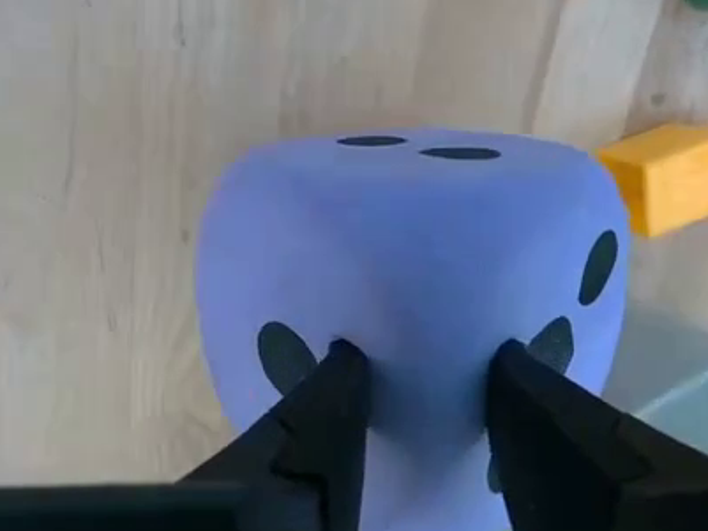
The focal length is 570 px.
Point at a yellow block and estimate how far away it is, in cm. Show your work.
Location: (677, 164)
Opposite edges: (667, 125), (703, 215)
Size in pixels = √((703 − 667)² + (215 − 125)²) = 97 px
Actual size ≈ 3.9 cm
Distance from the camera = focal length × actual size ÷ size in pixels = 570 × 3.9 ÷ 97 = 22.9 cm
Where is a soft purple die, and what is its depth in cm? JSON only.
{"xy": [426, 242], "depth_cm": 9.7}
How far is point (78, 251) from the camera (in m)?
0.20
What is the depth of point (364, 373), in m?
0.09
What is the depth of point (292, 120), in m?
0.20
